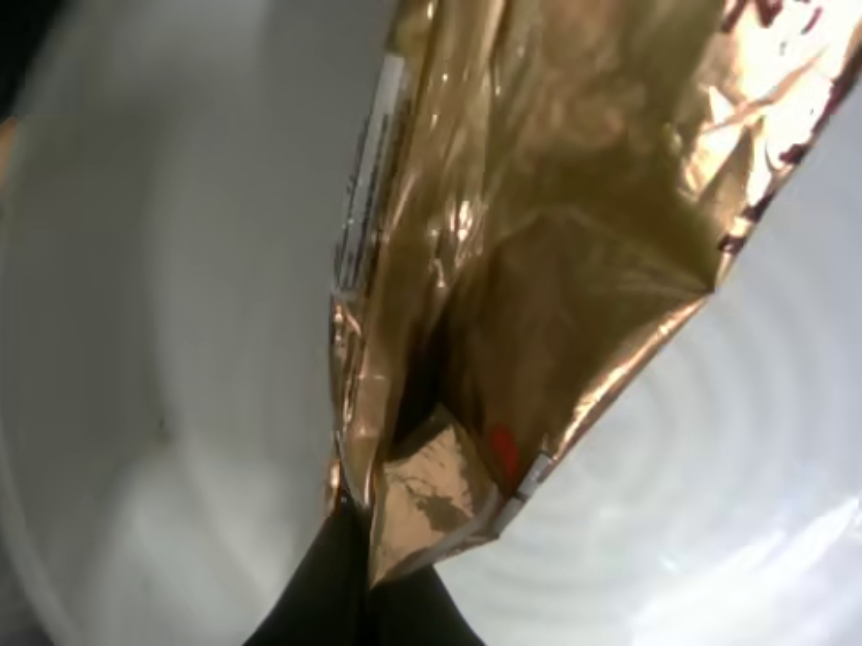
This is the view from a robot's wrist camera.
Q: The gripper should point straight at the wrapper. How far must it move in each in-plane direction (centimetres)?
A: The alignment correction needed for the wrapper in the gripper's frame is 3.4cm right and 6.2cm up.
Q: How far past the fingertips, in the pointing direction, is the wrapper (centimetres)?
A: The forward offset of the wrapper from the gripper's fingertips along the tool axis is 1.7cm.
